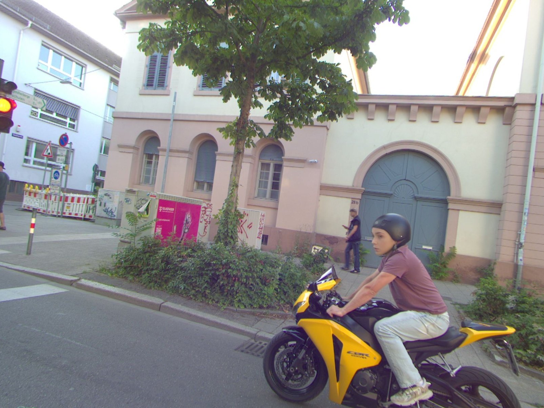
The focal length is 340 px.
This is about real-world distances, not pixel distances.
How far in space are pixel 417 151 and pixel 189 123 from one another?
8.47 meters

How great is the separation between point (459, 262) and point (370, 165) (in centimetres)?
402

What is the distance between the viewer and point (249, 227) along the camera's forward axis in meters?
9.08

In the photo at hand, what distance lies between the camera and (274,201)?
1230 centimetres

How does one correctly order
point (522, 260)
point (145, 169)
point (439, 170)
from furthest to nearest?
point (145, 169)
point (439, 170)
point (522, 260)

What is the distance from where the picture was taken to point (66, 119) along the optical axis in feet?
92.8

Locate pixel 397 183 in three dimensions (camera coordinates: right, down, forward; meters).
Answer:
(4.18, -0.67, 11.06)

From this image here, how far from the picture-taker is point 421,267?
252 centimetres

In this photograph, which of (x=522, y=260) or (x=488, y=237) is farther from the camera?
(x=488, y=237)

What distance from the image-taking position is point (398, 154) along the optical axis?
36.4 feet

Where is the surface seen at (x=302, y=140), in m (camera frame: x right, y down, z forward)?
(1.06, -2.11, 11.61)

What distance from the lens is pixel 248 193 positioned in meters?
12.4

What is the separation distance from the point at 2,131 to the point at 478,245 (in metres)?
12.7

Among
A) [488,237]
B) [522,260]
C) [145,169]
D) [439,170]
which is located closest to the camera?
[522,260]

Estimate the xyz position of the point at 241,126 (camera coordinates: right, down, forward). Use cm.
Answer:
(-56, -138, 629)

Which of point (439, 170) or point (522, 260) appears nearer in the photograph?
point (522, 260)

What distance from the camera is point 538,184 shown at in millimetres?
9143

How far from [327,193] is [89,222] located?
1022cm

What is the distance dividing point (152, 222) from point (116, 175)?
377 inches

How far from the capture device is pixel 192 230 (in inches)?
323

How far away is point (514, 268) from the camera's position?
910cm

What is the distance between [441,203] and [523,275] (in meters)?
2.91

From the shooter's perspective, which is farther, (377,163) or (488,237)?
(377,163)
